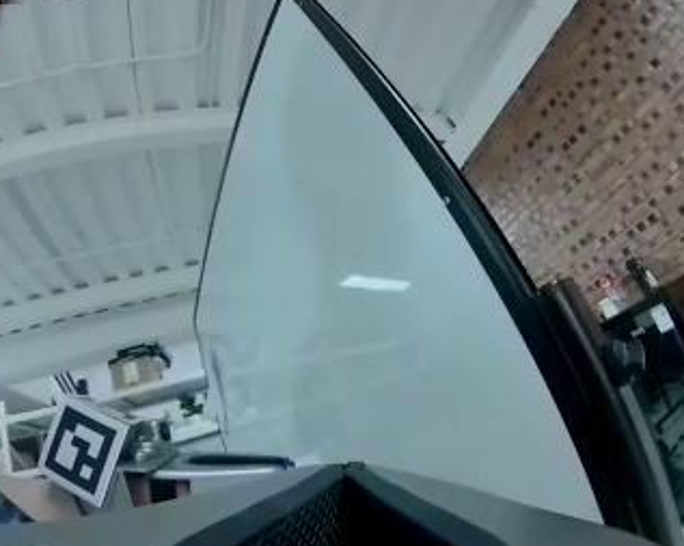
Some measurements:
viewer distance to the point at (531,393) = 206 mm
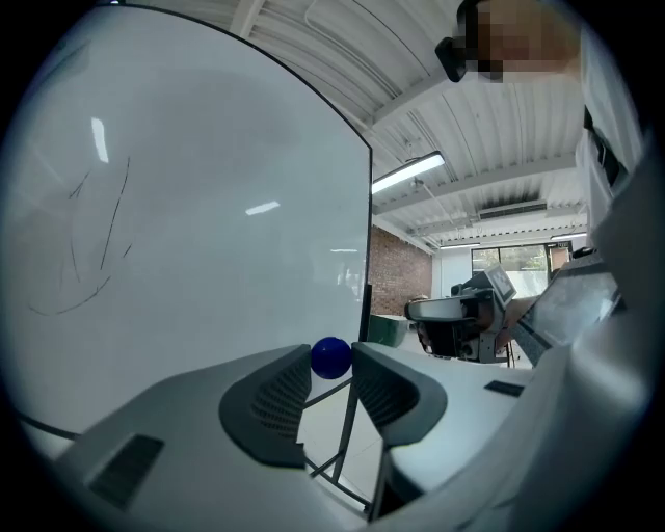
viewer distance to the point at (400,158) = 2151 mm
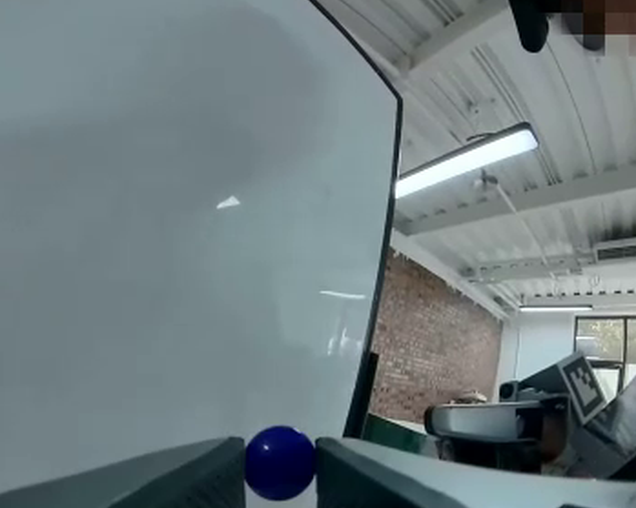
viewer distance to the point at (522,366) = 5035 mm
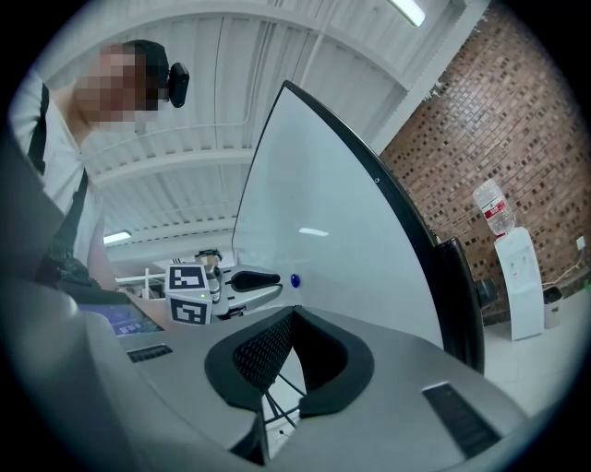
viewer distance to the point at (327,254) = 247 mm
